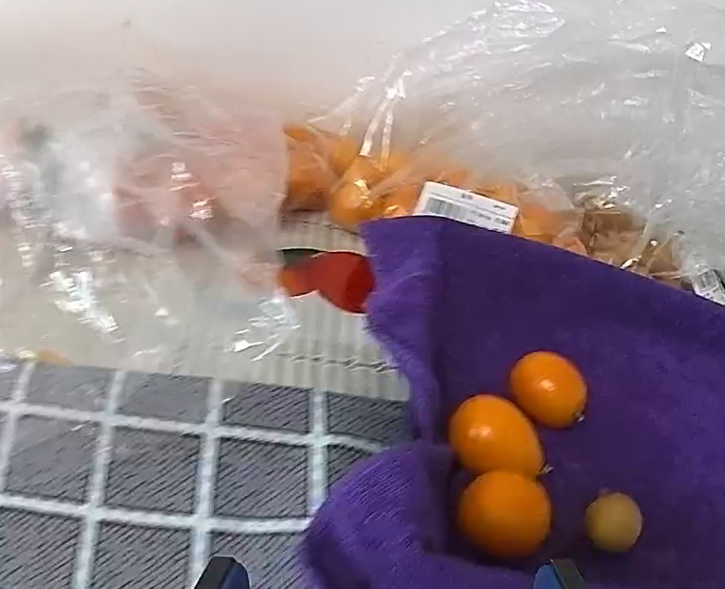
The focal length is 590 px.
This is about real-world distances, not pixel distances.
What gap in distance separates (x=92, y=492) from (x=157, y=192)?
0.14 m

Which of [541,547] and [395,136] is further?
[395,136]

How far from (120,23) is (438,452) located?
1.190ft

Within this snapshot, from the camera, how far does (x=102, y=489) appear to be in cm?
19.5

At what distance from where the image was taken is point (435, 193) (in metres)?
0.35

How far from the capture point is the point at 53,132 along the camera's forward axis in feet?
0.86

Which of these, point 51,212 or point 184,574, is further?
point 51,212

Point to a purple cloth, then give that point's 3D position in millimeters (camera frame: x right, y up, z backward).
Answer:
(670, 368), at (181, -37, -313)

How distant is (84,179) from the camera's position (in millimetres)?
259

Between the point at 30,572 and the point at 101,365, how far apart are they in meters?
0.09

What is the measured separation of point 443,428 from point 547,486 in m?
0.06

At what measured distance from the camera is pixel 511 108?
1.194 feet

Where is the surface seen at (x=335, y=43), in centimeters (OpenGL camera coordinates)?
(-2.0, 17.6, -38.3)

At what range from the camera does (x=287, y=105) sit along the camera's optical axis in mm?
406

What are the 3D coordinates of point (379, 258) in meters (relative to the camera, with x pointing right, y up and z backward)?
(0.009, 0.019, -0.302)

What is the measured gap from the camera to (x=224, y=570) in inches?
3.81

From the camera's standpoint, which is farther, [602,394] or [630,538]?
[602,394]

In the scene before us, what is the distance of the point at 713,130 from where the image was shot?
372 mm
